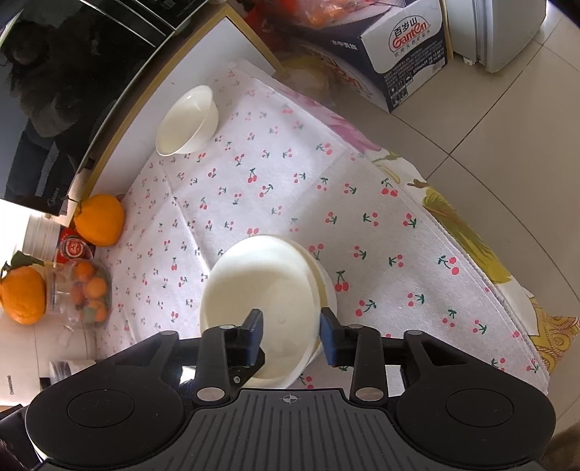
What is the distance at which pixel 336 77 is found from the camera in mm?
569

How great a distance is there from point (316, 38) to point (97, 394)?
62.8 cm

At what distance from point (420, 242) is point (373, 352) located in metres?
0.141

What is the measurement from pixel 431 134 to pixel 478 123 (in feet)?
0.398

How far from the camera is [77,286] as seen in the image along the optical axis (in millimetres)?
358

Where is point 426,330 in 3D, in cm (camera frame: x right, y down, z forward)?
(10.0, 5.9, 17.6)

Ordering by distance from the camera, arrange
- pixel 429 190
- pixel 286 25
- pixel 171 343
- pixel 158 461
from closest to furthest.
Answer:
pixel 158 461 → pixel 171 343 → pixel 429 190 → pixel 286 25

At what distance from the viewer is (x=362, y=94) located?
22.41 inches

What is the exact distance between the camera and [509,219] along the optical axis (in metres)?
0.393

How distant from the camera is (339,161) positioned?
233 mm

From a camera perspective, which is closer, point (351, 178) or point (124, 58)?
point (351, 178)

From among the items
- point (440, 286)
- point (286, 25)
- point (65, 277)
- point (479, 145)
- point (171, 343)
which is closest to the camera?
point (171, 343)

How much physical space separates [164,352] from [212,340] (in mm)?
17

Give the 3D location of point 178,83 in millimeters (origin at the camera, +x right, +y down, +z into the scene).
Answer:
(-188, -281, 363)

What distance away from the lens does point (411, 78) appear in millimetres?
476

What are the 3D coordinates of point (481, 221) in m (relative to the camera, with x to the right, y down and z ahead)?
(0.365, -0.056, 0.425)

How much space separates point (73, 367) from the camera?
0.320 metres

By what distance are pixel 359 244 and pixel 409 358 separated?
0.147 meters

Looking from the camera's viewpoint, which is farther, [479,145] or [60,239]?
[479,145]

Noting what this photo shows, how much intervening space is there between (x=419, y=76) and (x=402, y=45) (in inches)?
4.85

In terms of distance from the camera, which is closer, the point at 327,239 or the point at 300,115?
the point at 327,239

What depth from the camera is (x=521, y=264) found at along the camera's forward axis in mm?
372

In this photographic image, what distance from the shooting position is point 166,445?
0.125ft
